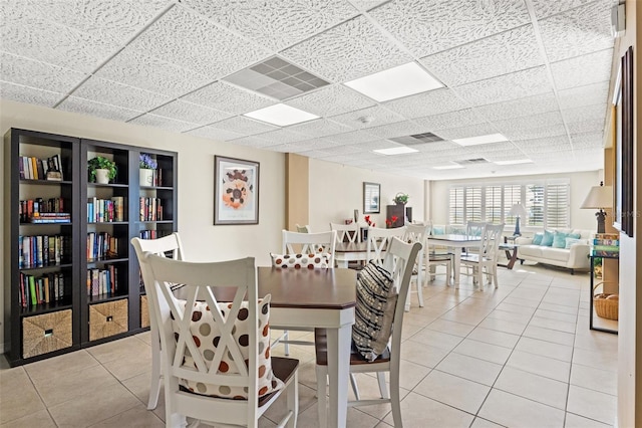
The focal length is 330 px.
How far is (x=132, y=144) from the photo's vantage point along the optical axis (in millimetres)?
3727

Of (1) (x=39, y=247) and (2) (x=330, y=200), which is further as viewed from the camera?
(2) (x=330, y=200)

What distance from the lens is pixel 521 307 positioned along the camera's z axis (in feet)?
13.5

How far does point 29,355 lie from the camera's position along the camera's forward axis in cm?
270

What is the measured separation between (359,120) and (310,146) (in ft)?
4.91

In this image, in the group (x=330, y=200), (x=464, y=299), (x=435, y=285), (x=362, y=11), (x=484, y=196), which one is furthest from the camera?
(x=484, y=196)

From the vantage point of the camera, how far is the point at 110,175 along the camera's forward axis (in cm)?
332

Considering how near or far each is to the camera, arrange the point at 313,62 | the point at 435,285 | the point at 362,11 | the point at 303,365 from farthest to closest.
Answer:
the point at 435,285
the point at 303,365
the point at 313,62
the point at 362,11

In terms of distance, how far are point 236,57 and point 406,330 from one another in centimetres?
288

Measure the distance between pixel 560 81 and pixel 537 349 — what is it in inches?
87.5

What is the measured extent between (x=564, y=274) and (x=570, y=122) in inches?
155

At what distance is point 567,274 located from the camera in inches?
249

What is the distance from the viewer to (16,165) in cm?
265

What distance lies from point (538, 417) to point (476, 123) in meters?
2.87

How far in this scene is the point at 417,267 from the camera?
412cm

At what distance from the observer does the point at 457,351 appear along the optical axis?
2.84 metres

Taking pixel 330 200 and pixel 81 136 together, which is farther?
pixel 330 200

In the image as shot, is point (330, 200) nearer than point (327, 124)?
No

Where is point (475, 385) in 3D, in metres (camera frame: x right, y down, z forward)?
(1.07, 1.19, 2.28)

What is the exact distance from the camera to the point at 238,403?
126cm

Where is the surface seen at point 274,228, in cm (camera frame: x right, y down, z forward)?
(-77, 24, 543)

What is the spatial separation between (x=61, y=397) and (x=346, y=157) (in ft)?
16.1

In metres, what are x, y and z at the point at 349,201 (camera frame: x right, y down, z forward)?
(0.62, -0.27, 7.10)
